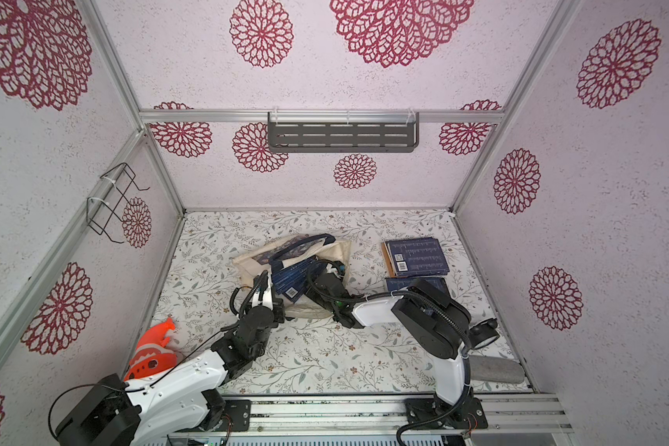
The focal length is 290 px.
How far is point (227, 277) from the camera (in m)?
1.03
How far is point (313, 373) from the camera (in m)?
0.83
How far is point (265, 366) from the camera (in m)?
0.84
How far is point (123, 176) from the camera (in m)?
0.85
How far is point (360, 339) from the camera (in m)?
0.89
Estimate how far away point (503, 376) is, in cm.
78.7
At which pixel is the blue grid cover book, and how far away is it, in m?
(424, 256), 1.014 m
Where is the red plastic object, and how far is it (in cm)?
(152, 357), 76.6 cm
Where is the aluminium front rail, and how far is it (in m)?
(330, 416), 0.770 m
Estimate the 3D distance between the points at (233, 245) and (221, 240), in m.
0.05
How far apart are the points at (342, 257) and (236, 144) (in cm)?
55.2
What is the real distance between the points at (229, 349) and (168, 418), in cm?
15.7
